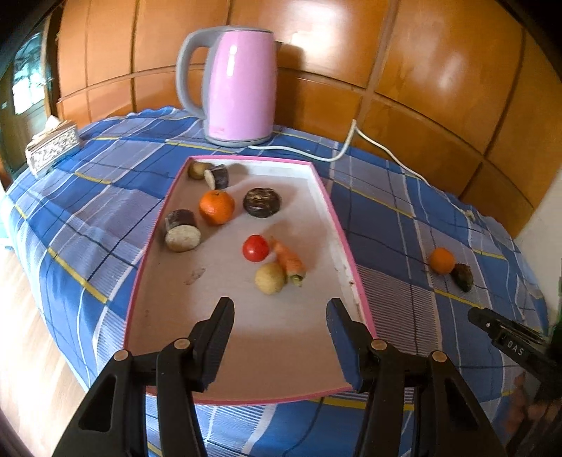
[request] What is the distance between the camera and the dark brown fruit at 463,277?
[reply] Approximately 233 millimeters.
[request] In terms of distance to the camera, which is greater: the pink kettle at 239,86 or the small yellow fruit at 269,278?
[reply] The pink kettle is deeper.
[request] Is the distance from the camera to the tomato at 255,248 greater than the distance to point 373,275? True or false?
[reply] false
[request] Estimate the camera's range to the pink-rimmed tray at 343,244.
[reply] Roughly 206 millimeters.
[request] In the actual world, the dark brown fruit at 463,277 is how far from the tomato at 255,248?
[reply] I get 302 millimeters.
